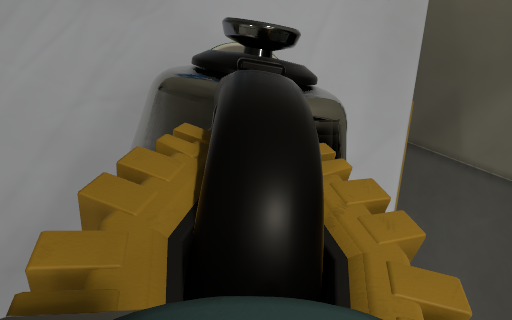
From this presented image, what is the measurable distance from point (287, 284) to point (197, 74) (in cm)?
9.7

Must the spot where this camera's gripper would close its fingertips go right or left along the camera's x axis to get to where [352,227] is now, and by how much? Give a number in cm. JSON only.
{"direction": "right", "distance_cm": 2.5}

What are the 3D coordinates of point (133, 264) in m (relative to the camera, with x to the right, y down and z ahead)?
(-0.022, 0.019, 0.066)

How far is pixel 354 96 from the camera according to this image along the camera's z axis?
16.80 inches

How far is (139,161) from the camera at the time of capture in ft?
0.299

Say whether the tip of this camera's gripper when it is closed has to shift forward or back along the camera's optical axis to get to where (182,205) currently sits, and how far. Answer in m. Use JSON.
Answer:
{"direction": "back", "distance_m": 0.035}

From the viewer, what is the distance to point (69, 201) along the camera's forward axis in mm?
329

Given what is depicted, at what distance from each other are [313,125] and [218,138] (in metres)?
0.025

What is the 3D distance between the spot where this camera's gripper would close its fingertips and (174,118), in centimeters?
4.2

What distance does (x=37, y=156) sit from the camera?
34.1 centimetres

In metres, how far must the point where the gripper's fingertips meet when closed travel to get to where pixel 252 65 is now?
0.046

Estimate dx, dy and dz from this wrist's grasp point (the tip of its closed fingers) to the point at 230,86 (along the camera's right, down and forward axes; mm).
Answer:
(-5, -30, -15)

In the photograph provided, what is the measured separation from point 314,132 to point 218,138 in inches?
0.95

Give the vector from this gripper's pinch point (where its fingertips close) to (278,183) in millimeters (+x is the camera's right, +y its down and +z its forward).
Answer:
(7, -5, -40)

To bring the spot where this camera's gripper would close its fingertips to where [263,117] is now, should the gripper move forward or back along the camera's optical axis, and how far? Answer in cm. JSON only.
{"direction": "back", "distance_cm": 3.0}

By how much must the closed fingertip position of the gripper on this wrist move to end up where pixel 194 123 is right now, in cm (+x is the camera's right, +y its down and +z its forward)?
(-2.0, -2.3, 1.4)

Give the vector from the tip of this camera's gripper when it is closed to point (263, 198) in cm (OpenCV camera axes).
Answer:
(0.4, -0.1, -4.2)

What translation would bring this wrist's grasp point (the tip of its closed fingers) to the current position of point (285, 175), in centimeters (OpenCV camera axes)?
(0.9, -0.6, -3.9)

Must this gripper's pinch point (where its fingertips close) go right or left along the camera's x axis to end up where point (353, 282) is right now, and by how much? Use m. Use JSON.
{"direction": "right", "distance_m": 0.022}

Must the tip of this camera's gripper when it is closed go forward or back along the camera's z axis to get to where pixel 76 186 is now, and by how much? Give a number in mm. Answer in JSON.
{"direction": "forward", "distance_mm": 218}
